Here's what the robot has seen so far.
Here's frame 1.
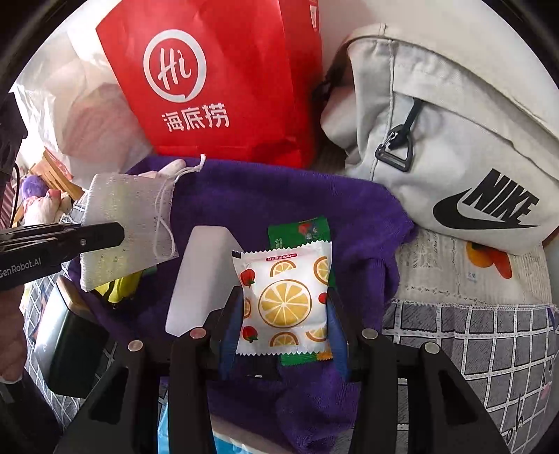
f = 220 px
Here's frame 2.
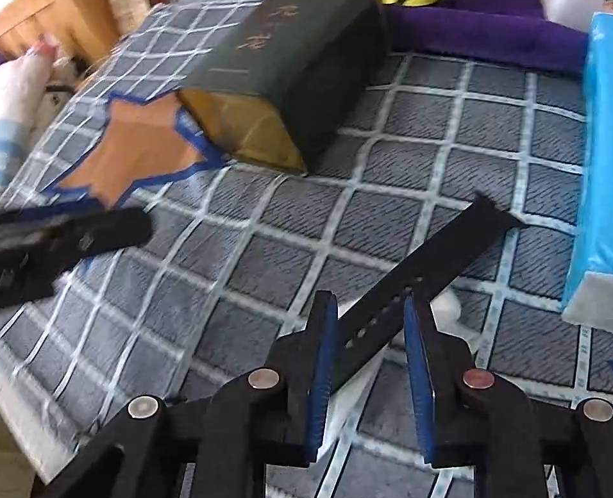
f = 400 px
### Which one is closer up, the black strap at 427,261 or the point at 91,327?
the black strap at 427,261

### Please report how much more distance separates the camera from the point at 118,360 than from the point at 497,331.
about 54 mm

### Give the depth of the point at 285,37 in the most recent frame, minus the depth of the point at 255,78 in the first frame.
47 mm

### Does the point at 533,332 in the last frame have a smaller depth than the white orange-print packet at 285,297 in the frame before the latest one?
nope

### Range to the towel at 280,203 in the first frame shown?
about 215 mm

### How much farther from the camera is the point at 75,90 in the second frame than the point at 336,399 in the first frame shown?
848 mm

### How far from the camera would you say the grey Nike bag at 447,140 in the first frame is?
about 116 mm

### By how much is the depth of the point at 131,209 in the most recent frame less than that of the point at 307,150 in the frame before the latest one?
49 mm

